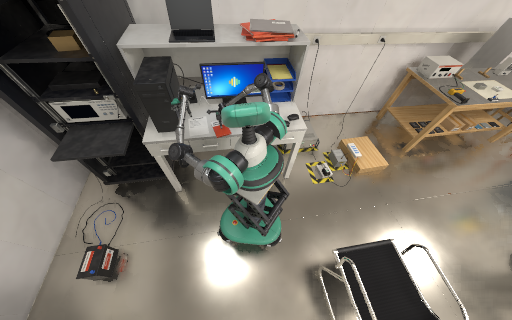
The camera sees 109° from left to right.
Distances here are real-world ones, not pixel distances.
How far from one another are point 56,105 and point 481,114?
502.6 centimetres

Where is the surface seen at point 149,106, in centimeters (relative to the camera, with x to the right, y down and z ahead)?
(-70.9, -35.6, 122.5)

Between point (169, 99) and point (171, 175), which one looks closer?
point (169, 99)

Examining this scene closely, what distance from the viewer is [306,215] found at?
76.78 inches

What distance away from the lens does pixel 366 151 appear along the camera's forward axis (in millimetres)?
2404

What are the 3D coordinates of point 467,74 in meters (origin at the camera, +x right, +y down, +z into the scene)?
(2.675, -1.081, 2.327)

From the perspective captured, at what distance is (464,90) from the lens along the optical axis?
6.613 ft

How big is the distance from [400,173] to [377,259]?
60.56 inches

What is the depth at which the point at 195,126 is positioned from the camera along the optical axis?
1490 millimetres

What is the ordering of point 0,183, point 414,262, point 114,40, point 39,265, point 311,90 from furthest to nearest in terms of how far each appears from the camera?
1. point 311,90
2. point 414,262
3. point 39,265
4. point 0,183
5. point 114,40

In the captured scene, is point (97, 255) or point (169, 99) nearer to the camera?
point (169, 99)

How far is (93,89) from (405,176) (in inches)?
127.71

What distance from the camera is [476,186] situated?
2281 mm

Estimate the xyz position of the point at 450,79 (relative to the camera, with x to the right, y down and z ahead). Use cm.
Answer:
(235.4, -97.4, 222.8)

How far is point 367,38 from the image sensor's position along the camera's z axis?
2060mm

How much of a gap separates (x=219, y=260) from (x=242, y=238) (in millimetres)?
353

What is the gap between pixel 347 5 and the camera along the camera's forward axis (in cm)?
182.0

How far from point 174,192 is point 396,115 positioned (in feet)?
10.379

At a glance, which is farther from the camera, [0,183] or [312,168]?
[312,168]

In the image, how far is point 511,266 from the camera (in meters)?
1.750

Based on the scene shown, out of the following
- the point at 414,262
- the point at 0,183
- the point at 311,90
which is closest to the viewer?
the point at 0,183

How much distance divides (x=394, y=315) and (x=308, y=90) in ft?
7.809

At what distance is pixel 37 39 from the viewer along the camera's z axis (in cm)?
117.7
